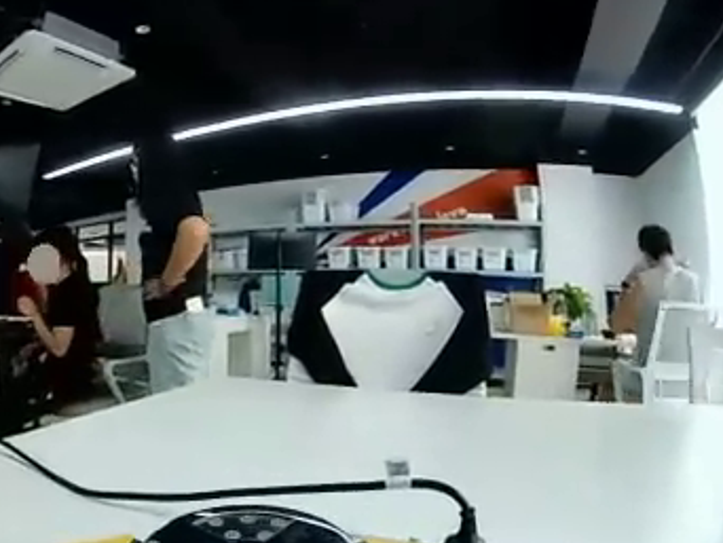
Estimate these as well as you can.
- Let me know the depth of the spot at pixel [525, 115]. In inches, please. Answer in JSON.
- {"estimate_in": 171.1}
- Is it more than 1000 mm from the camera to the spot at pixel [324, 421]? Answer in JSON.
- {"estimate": false}
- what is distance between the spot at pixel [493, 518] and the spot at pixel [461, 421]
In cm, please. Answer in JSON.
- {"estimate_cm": 32.8}
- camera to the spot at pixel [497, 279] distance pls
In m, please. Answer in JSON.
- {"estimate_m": 4.659}
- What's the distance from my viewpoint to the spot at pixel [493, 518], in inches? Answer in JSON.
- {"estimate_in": 13.2}
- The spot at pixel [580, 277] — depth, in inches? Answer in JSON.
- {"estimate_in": 174.4}
